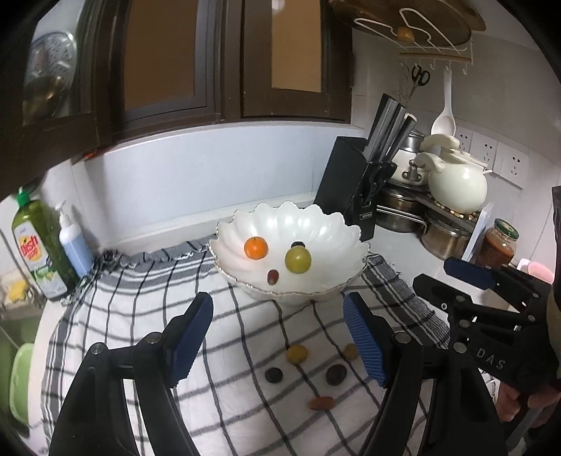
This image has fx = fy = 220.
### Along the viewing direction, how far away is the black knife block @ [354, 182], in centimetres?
40.0

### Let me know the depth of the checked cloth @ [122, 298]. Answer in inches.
12.5

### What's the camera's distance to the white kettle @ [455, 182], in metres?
0.316

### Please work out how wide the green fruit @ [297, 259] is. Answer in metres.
0.046

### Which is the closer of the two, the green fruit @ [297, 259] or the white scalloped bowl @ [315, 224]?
green fruit

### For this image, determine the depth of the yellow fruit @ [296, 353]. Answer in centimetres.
24.0

